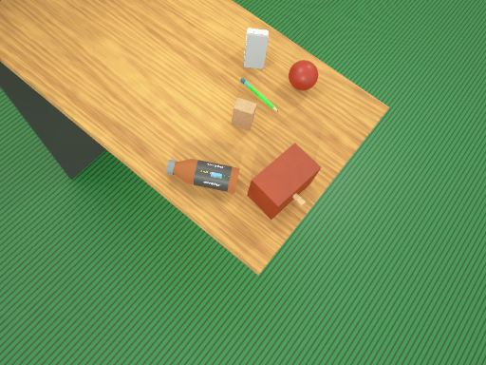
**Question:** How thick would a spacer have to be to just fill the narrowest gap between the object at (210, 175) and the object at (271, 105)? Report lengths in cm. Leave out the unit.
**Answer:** 17.9

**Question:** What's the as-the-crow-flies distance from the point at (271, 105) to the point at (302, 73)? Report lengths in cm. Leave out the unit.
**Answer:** 9.5

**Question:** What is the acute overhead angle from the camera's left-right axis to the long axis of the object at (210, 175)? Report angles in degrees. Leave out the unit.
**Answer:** 10

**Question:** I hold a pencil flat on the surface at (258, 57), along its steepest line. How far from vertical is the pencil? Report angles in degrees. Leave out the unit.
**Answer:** 22

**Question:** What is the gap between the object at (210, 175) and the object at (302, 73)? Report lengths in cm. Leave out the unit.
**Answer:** 24.4

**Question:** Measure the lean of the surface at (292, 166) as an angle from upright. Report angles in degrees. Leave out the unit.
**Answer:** 90

